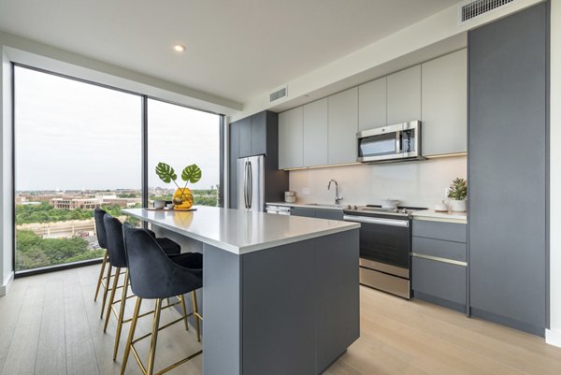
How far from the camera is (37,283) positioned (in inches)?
120

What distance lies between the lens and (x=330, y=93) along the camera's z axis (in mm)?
3719

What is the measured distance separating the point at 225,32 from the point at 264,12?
0.53m

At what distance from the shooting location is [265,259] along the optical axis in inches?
46.2

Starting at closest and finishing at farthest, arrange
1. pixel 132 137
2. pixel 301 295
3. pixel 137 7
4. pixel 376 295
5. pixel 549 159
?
1. pixel 301 295
2. pixel 549 159
3. pixel 137 7
4. pixel 376 295
5. pixel 132 137

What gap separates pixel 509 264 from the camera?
2004 millimetres

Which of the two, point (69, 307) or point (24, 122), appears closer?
point (69, 307)

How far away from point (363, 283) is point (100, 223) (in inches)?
110

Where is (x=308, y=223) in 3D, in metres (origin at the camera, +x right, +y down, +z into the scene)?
(0.19, 0.25, 1.73)

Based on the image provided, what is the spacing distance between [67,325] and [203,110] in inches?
157

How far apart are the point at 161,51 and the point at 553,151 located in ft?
12.8

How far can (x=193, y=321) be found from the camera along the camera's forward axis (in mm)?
2127

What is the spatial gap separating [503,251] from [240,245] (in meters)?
2.20

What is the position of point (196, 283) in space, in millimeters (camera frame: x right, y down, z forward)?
(-485, 559, 1469)

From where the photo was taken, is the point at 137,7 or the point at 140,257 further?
the point at 137,7

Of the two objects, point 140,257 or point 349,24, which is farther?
point 349,24

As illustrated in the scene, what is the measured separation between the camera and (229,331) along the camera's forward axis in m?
1.15

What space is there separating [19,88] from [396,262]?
16.5 feet

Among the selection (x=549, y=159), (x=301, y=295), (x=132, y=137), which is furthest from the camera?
(x=132, y=137)

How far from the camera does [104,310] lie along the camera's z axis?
2.36 meters

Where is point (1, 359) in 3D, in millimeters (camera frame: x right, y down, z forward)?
(-1844, 1136, 1673)

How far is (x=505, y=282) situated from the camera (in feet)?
6.64

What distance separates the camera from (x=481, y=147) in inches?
84.7
